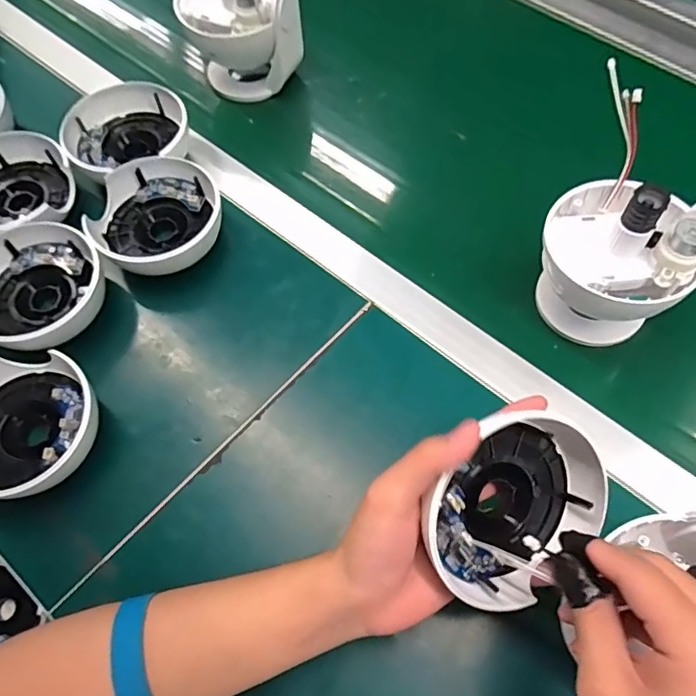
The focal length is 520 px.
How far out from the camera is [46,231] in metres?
0.491

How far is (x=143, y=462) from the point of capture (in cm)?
40.2

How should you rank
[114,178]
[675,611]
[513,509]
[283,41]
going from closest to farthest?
[675,611]
[513,509]
[114,178]
[283,41]

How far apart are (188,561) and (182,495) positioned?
50 mm

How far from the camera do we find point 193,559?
14.39 inches

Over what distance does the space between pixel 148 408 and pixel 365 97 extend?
41.5cm

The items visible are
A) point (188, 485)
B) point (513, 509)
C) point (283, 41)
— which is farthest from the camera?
point (283, 41)

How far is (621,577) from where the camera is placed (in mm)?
223

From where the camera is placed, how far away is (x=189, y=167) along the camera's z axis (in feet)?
1.679

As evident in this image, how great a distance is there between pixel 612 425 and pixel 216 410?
12.39 inches

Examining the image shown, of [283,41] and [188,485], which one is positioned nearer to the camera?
[188,485]

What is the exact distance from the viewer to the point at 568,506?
1.059 feet

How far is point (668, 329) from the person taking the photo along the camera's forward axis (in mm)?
906

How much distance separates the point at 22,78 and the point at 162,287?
1.241ft

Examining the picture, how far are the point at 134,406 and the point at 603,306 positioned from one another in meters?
0.377

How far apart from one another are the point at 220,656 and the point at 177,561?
4.30 inches

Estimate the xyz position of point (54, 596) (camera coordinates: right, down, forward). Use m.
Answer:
(-0.211, 0.181, 0.351)

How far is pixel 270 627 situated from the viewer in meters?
0.273

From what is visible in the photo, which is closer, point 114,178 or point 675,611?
point 675,611

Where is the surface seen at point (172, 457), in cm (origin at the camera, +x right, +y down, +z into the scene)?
(-13.8, 9.0, 40.1)

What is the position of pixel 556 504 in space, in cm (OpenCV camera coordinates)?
(13.6, 10.5, 32.3)

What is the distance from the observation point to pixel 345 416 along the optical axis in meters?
0.417
